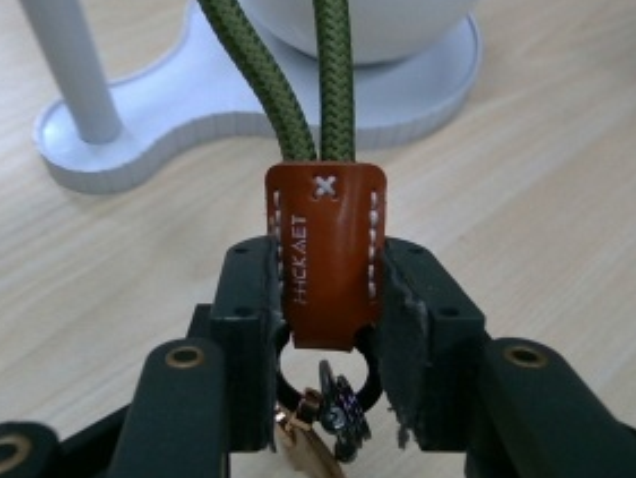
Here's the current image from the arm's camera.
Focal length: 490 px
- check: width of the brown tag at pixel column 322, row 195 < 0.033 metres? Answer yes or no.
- Yes
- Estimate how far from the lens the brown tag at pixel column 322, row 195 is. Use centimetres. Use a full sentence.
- Measured from the camera, the brown tag at pixel column 322, row 195 is 9.7 centimetres away.
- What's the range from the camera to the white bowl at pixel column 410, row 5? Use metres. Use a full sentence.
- The z-distance from the camera to the white bowl at pixel column 410, row 5 is 0.201 metres.
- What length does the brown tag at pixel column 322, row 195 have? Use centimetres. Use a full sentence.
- The estimated length of the brown tag at pixel column 322, row 195 is 3.9 centimetres.
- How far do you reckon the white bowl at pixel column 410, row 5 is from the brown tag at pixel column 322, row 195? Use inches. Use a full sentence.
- The estimated distance from the brown tag at pixel column 322, row 195 to the white bowl at pixel column 410, row 5 is 5.7 inches.
